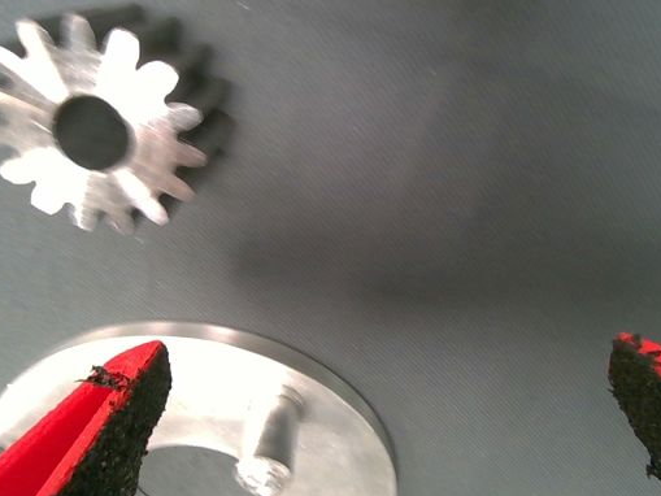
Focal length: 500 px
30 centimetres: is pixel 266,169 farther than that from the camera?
No

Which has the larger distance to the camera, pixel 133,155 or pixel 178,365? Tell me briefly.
I'd go with pixel 178,365.

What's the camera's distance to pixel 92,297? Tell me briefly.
Its depth is about 14 centimetres.

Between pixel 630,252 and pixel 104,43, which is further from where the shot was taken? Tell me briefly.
Pixel 630,252 is more distant.

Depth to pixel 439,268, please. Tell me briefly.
13 centimetres or so.

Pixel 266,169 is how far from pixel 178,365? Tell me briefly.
They're about 7 centimetres apart.

